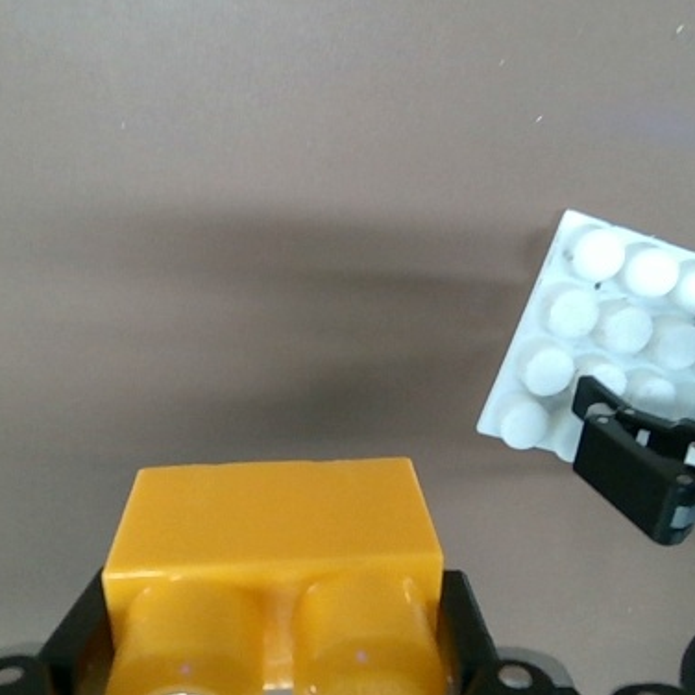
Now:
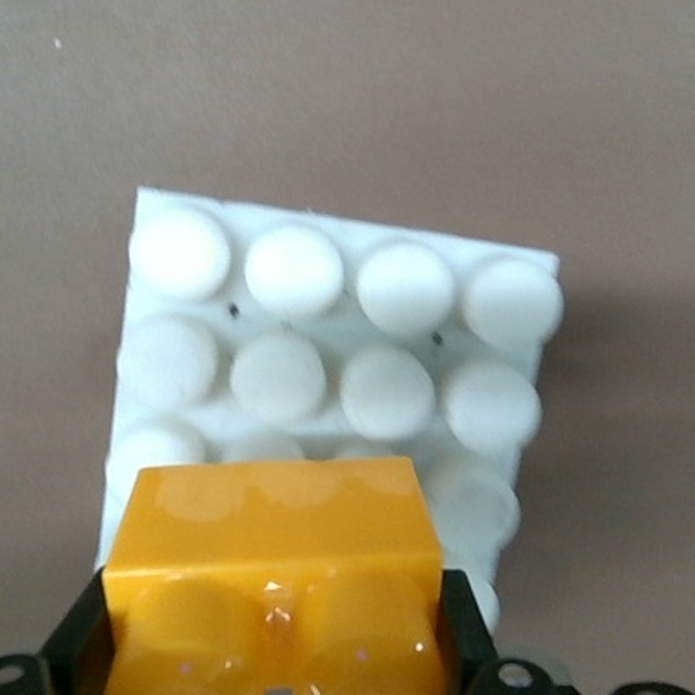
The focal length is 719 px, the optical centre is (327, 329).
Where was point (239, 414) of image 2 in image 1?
[595, 346]
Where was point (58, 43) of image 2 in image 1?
[539, 118]
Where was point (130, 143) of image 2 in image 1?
[566, 182]
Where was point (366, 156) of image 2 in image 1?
[689, 209]
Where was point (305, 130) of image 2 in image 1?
[661, 190]
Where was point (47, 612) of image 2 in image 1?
[440, 442]
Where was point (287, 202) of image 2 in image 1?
[640, 229]
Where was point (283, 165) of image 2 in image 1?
[644, 208]
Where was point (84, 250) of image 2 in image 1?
[523, 239]
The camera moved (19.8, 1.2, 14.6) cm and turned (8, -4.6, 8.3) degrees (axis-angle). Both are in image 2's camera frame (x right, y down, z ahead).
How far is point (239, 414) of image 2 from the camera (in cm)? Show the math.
Same point in image 1: (595, 346)
Lens distortion: small
With the camera's turn undone = (595, 346) rotated by (-8, 4.6, -8.3) degrees = (673, 404)
Parallax in x = 673 - 239 = 434 px
Pixels from centre = 673 - 327 = 346 px
Depth = (focal length · move right - pixels from centre · move ahead) / parallax = (719 · 19.8 - 346 · 14.6) / 434 = (14236.2 - 5051.6) / 434 = 9184.6 / 434 = 21.2 cm
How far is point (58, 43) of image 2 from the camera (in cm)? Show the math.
Same point in image 1: (539, 118)
Lens distortion: small
With the camera's turn undone = (539, 118) rotated by (-8, 4.6, -8.3) degrees = (569, 187)
Parallax in x = 569 - 58 = 511 px
Pixels from centre = 569 - 327 = 242 px
Depth = (focal length · move right - pixels from centre · move ahead) / parallax = (719 · 19.8 - 242 · 14.6) / 511 = (14236.2 - 3533.2) / 511 = 10703 / 511 = 20.9 cm
